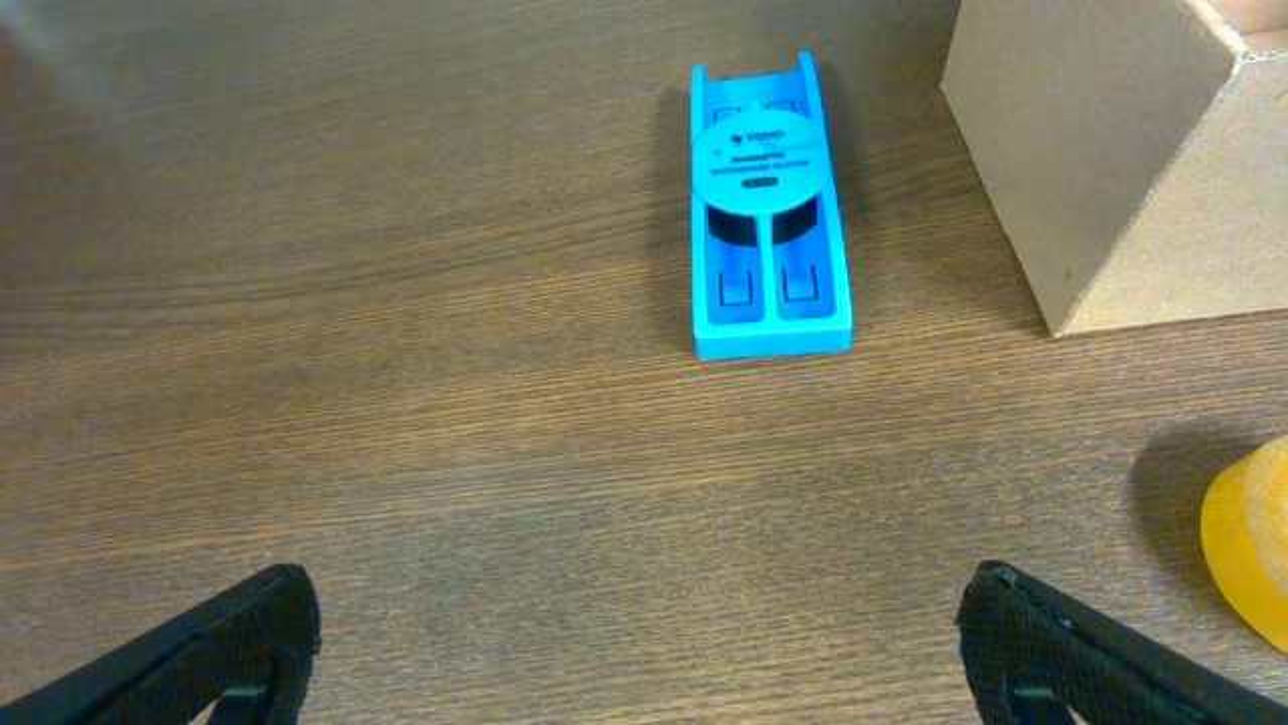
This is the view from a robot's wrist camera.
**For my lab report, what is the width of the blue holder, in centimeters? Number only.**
5.2

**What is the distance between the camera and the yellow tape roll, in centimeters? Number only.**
16.2

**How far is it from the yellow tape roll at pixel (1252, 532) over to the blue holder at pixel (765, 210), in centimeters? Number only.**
16.1

